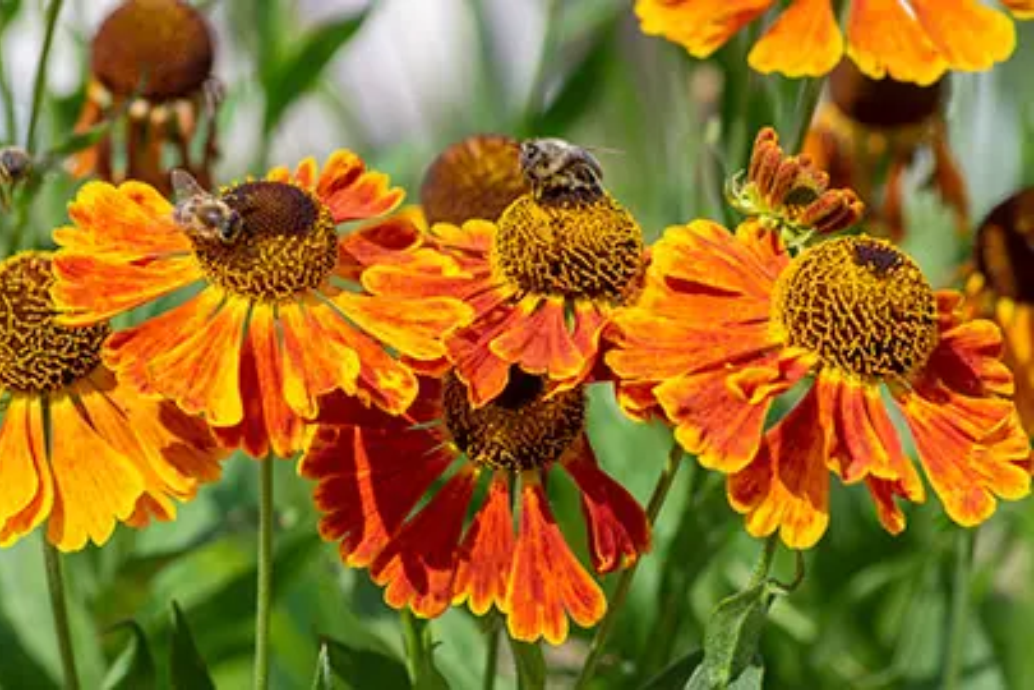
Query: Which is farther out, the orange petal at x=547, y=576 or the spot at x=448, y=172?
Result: the spot at x=448, y=172
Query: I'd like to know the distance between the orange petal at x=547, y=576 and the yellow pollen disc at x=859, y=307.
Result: roughly 5.0 centimetres
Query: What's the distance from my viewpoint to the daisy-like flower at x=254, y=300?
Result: roughly 35.1 centimetres
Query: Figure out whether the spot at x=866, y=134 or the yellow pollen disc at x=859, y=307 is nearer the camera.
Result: the yellow pollen disc at x=859, y=307
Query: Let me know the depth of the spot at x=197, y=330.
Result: roughly 34.3 centimetres
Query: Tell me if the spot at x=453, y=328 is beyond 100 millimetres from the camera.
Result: yep
